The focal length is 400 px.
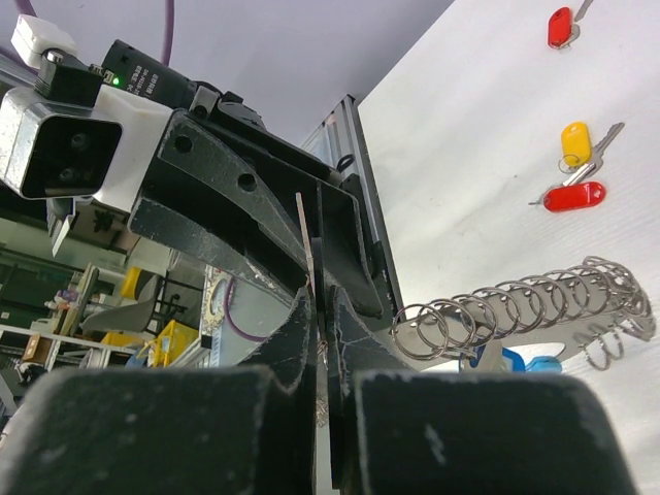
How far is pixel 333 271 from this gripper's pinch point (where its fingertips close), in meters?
0.022

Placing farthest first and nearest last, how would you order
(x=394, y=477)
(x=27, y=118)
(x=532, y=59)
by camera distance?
(x=532, y=59)
(x=27, y=118)
(x=394, y=477)

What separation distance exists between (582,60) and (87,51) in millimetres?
700

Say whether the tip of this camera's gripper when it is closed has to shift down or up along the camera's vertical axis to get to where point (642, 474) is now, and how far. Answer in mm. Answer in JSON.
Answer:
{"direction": "down", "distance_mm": 128}

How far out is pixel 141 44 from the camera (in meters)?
0.645

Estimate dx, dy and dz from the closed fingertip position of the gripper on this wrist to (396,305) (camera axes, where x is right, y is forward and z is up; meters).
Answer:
(0.082, 0.336, -0.052)

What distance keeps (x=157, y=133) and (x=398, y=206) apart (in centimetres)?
38.9

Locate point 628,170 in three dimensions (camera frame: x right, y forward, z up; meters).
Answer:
(0.243, 0.324, 0.064)

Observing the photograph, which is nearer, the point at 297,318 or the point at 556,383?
the point at 556,383

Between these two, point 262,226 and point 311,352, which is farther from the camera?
point 262,226

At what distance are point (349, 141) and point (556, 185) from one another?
1.274 feet

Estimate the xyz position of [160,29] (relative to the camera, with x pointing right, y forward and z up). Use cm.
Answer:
(-26.7, 62.9, 34.6)

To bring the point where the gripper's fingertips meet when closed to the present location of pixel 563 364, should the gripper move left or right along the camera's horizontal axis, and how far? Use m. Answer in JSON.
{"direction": "right", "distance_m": 0.186}

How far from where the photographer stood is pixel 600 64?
37.4cm

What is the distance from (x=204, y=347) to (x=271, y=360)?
84.0 cm

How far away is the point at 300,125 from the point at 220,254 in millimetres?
669

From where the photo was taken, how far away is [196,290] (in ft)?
11.676

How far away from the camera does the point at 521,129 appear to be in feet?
1.383

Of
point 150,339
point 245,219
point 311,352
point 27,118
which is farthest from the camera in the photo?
point 150,339

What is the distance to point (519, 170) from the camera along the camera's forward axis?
1.335 feet

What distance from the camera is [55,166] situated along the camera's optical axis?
0.561 feet

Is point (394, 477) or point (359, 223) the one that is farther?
point (359, 223)

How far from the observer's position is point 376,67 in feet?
2.380

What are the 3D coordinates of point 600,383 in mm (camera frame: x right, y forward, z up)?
(198, 291, -98)

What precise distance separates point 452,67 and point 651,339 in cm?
41.6

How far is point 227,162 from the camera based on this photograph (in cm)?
17.7

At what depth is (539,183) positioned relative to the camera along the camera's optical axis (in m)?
0.384
